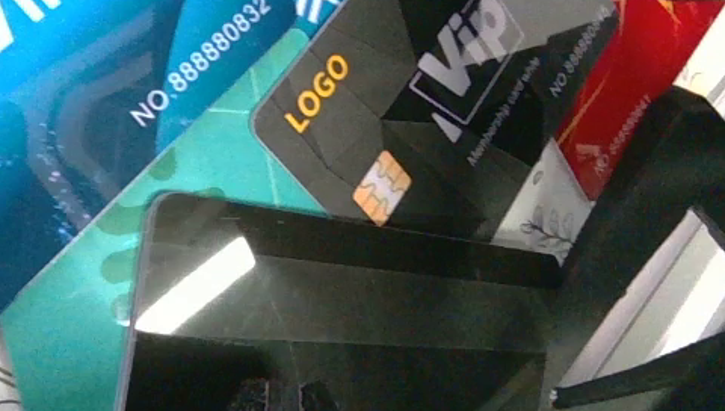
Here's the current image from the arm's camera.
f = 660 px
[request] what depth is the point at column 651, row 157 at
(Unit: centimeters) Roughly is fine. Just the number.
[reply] 13
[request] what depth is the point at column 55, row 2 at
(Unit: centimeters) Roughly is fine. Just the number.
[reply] 8
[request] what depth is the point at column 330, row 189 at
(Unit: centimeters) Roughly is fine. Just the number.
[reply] 11
